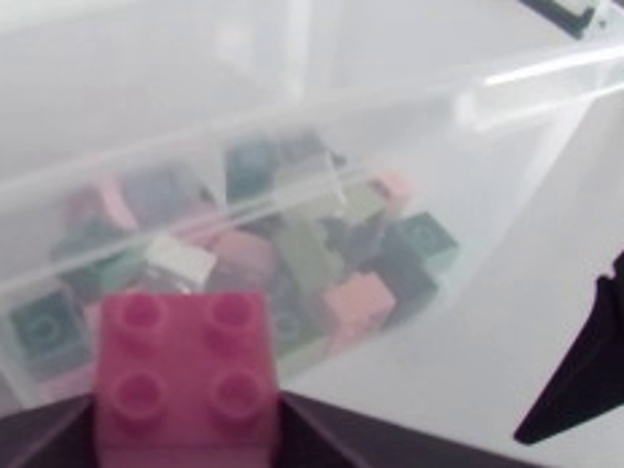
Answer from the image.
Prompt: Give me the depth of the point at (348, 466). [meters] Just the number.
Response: 0.068

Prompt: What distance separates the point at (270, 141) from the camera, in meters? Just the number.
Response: 0.124

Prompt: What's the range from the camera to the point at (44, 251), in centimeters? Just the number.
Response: 10.4

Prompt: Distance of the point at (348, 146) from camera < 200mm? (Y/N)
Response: Y

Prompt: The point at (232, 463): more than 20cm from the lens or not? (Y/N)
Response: N

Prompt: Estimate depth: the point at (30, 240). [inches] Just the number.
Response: 4.0

